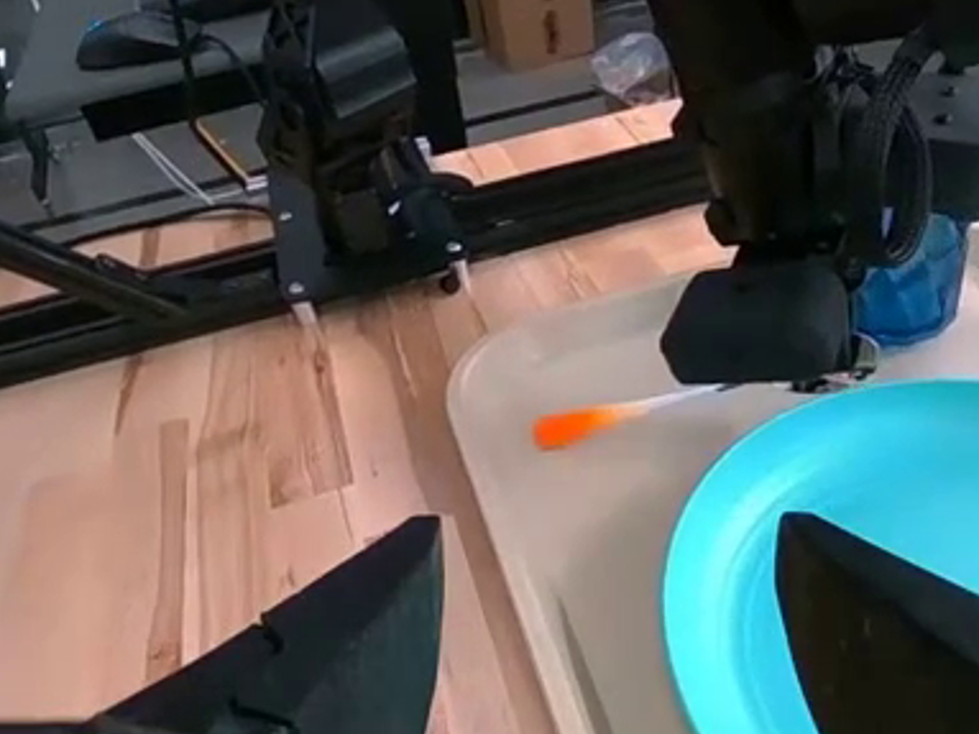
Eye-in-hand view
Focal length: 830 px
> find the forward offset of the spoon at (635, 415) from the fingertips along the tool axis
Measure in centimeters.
31.4 cm
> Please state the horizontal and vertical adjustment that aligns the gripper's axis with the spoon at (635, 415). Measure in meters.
right by 0.036 m, then down by 0.105 m
